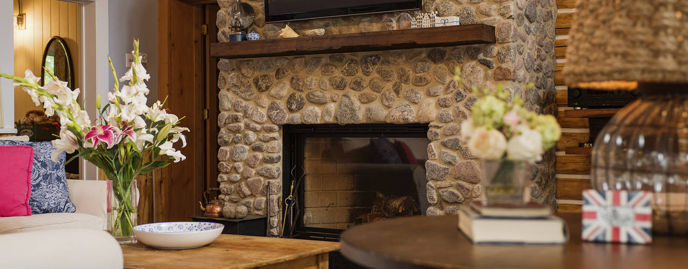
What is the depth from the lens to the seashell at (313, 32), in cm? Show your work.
Edges: (301, 33), (325, 31)
Real span across the line of sight ≈ 14.9 cm
Span in the image = √((325 − 301)² + (33 − 31)²) = 24 px
Focal length ≈ 690 px
Depth = focal length × real span ÷ span in the image = 690 × 14.9 ÷ 24 = 428.4 cm
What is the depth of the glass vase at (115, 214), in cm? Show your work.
Edges: (134, 180), (134, 243)
Real span across the line of sight ≈ 22.7 cm
Span in the image = 243 − 180 = 63 px
Depth = focal length × real span ÷ span in the image = 690 × 22.7 ÷ 63 = 248.6 cm
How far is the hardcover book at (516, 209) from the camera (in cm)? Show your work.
Edges: (471, 208), (552, 210)
Real span across the line of sight ≈ 14.8 cm
Span in the image = √((552 − 471)² + (210 − 208)²) = 81 px
Depth = focal length × real span ÷ span in the image = 690 × 14.8 ÷ 81 = 126.1 cm
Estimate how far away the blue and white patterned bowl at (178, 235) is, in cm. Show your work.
Edges: (132, 230), (223, 230)
Real span across the line of sight ≈ 31.2 cm
Span in the image = 223 − 132 = 91 px
Depth = focal length × real span ÷ span in the image = 690 × 31.2 ÷ 91 = 236.6 cm
